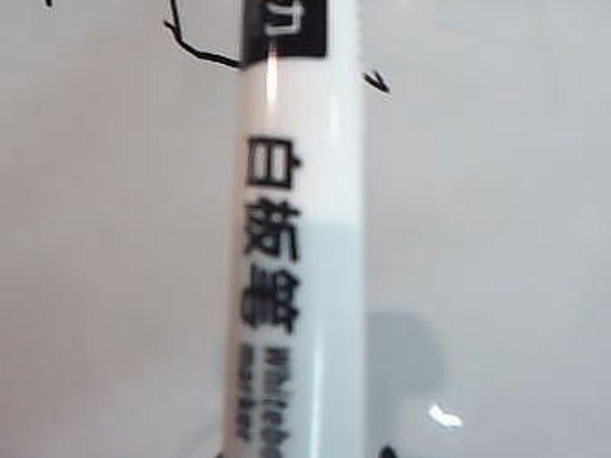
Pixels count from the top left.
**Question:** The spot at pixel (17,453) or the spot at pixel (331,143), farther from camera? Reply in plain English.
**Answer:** The spot at pixel (17,453) is further.

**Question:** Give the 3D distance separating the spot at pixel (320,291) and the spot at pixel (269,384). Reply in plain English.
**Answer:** Best guess: 0.01 m.

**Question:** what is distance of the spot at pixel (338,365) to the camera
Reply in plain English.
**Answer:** Looks like 0.09 m.

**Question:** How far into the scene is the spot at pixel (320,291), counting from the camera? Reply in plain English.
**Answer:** About 0.09 m.

